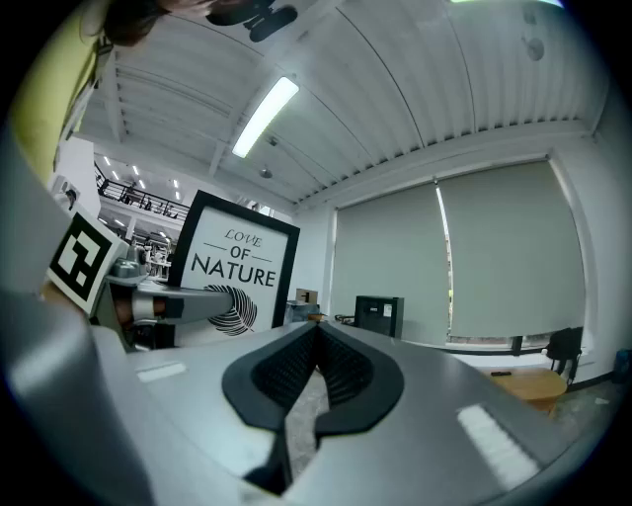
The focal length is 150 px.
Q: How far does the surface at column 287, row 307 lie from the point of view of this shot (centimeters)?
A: I'd estimate 202.5 cm.
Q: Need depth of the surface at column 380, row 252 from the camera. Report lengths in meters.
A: I'd estimate 2.034 m.
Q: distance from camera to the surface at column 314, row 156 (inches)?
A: That's 79.9 in.
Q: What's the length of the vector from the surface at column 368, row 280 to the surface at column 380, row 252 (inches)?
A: Looks like 17.0 in.
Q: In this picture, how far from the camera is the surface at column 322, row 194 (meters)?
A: I'd say 2.838 m.
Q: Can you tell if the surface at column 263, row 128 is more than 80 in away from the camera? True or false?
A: false
